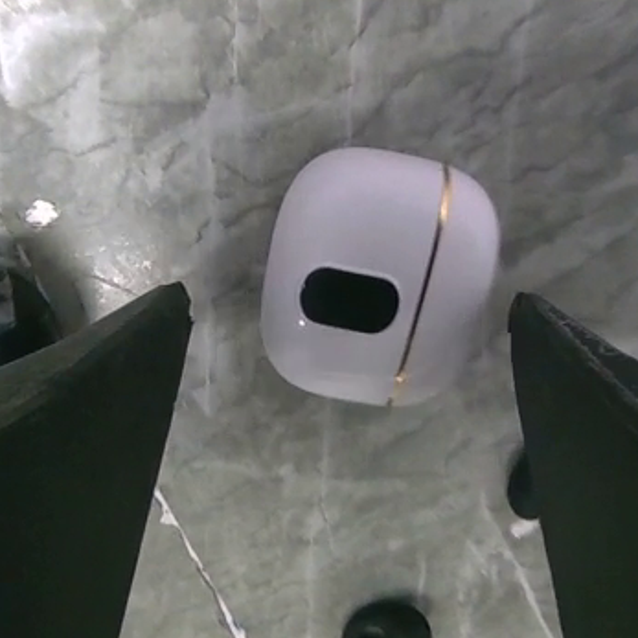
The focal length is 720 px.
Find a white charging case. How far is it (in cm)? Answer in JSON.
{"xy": [381, 271], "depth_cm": 13.7}
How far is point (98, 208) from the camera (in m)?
0.15
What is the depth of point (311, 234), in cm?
13.7
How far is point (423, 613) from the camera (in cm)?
19.8
